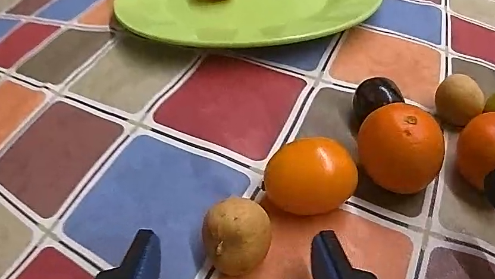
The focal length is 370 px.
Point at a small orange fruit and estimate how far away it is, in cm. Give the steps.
Pixel: (310, 177)
Opposite edges: (264, 185), (356, 167)
Span in pixels = sqrt((356 - 264)^2 + (185 - 167)^2) = 94 px
Physical span ≈ 3.7 cm
Distance = focal length * physical span / span in pixels = 370 * 3.7 / 94 = 14.6 cm
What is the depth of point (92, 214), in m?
0.157
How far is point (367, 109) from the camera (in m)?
0.169
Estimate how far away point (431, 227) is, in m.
0.138
